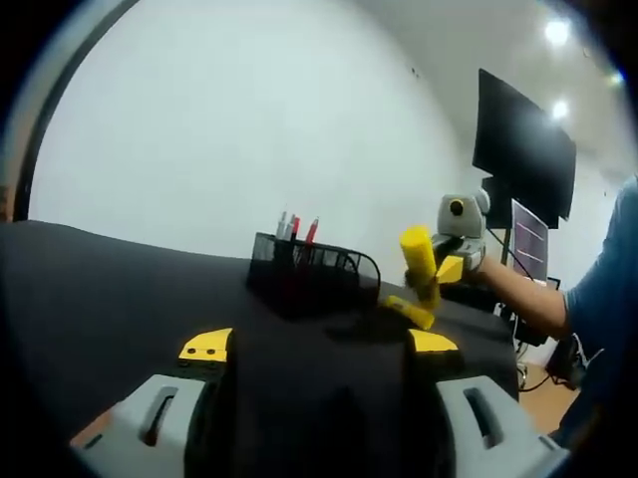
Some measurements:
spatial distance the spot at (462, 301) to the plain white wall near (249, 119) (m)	1.397
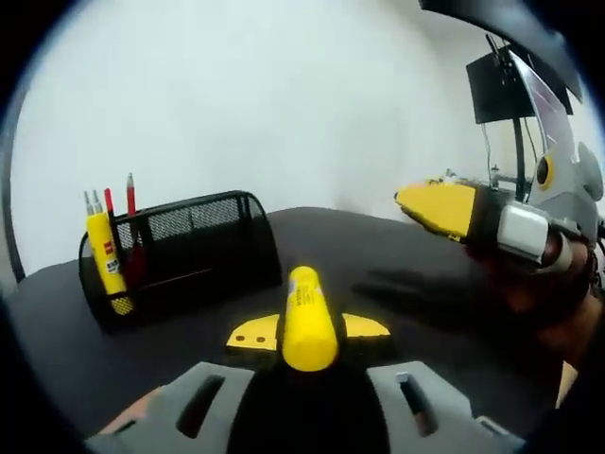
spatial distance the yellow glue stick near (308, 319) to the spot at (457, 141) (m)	1.950
